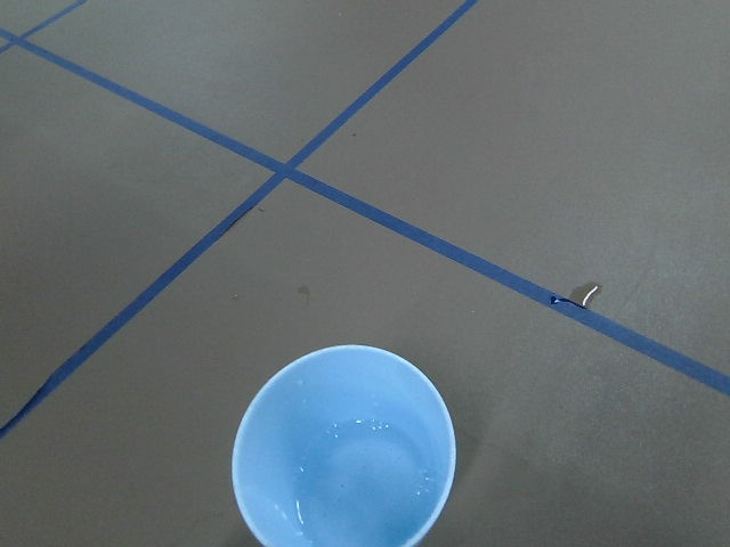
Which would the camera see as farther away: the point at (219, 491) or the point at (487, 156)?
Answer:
the point at (487, 156)
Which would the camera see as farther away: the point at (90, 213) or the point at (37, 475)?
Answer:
the point at (90, 213)
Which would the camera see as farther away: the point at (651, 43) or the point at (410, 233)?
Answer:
the point at (651, 43)
